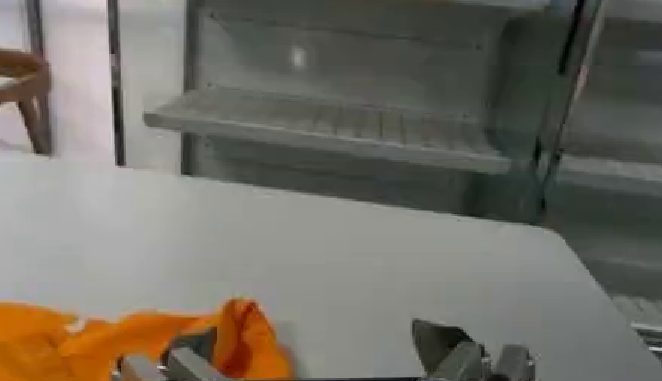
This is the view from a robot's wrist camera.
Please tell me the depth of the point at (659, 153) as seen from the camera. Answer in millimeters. around 1361 millimeters
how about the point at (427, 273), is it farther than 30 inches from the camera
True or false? false
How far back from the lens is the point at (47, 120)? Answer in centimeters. around 190.6 centimeters
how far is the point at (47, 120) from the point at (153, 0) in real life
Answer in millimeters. around 955 millimeters
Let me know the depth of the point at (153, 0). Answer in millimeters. around 1252 millimeters
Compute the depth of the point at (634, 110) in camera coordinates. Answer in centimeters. around 135.7 centimeters
